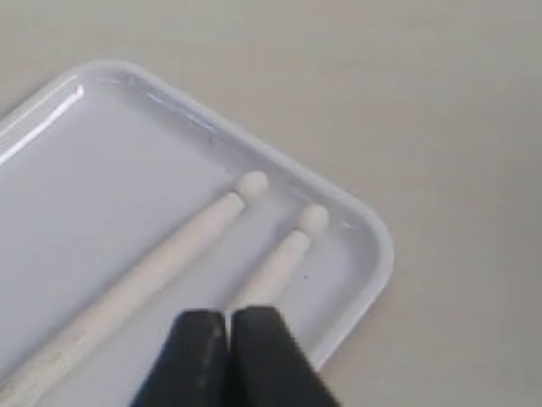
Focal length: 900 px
Input: Find the distance between the point at x=323, y=389 and the camera. (in metres) Reply in plain English.
Output: 0.096 m from the camera.
Input: Estimate, in the real 3D scene, the distance from the point at x=497, y=165 to the point at x=77, y=175. (in metres) Reply in plain English.
Output: They're about 0.194 m apart.
Input: Guess how far the point at x=444, y=327 is from the lens. (in metres) Reply in plain English.
Output: About 0.375 m.
Input: What's the straight distance from the point at x=469, y=24 over to the point at x=55, y=307? (in metres) Reply in plain English.
Output: Straight line: 0.256 m.
